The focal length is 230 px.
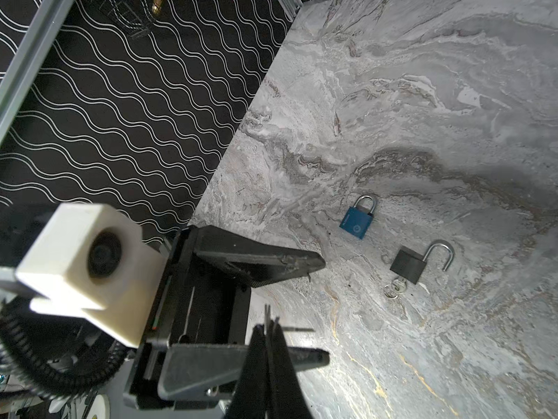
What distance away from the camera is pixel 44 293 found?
82mm

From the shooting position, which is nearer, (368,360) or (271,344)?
(271,344)

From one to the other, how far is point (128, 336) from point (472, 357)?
0.317 m

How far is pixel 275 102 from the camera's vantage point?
0.563 m

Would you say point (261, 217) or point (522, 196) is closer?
point (522, 196)

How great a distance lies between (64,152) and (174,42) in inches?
12.65

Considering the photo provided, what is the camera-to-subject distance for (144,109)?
51.7 cm

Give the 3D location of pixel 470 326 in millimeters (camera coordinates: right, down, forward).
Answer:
(202, 116, 261)

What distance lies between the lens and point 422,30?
394mm

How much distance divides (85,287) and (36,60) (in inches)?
19.96

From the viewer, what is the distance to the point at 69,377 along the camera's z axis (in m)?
0.118

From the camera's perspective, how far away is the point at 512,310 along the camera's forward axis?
0.248m

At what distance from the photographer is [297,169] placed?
46.1 cm

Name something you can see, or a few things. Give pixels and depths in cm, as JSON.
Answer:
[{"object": "black padlock", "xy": [406, 266], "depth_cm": 29.7}, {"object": "key", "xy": [393, 288], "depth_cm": 30.7}, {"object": "blue padlock", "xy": [356, 221], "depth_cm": 34.9}]

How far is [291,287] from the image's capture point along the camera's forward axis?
0.394 metres

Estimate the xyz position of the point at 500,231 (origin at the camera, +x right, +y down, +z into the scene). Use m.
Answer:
(0.241, 0.022, 0.269)

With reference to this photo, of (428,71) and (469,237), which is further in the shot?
(428,71)

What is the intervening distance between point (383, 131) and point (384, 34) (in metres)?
0.196
